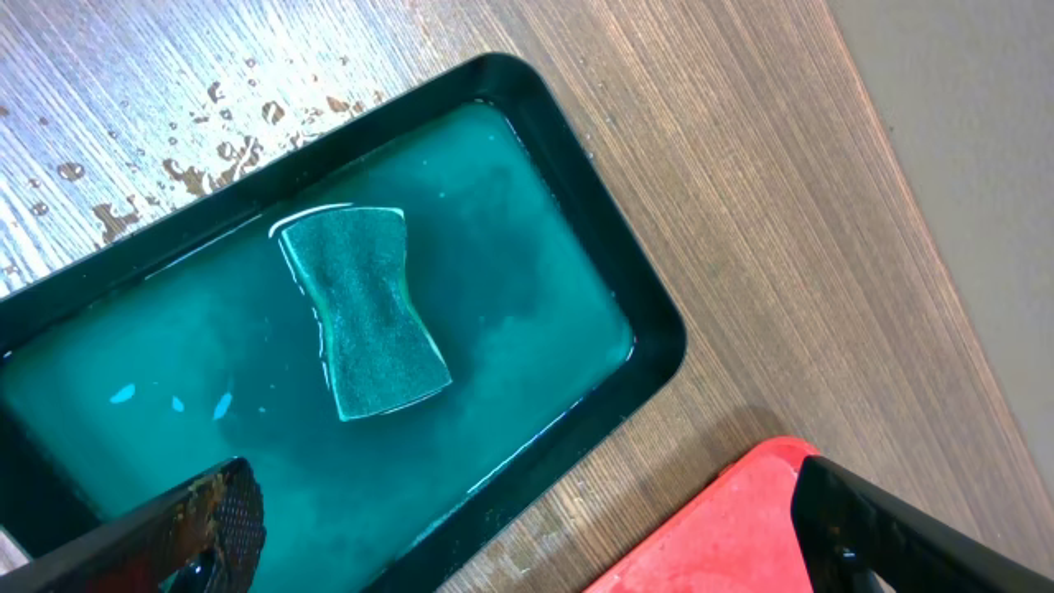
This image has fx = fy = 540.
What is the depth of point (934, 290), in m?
0.430
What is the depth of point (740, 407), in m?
0.348
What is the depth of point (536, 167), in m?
0.298
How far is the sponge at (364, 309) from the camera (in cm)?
23.5
